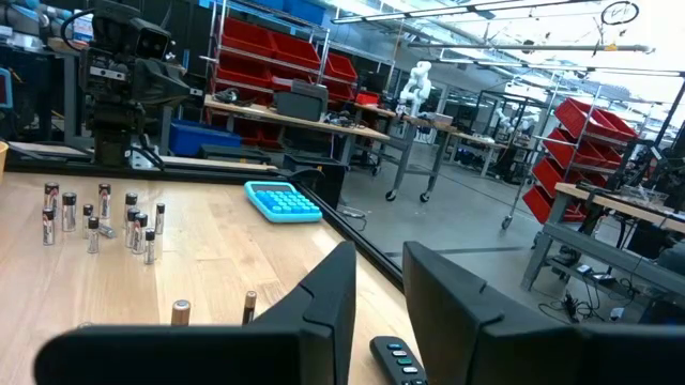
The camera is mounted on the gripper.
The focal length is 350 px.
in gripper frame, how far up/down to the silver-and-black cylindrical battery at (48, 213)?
down: 102 mm

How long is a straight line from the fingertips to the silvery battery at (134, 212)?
410 mm

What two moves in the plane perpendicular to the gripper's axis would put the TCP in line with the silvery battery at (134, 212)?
left: 267 mm / down: 113 mm

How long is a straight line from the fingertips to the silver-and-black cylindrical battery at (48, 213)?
444 mm

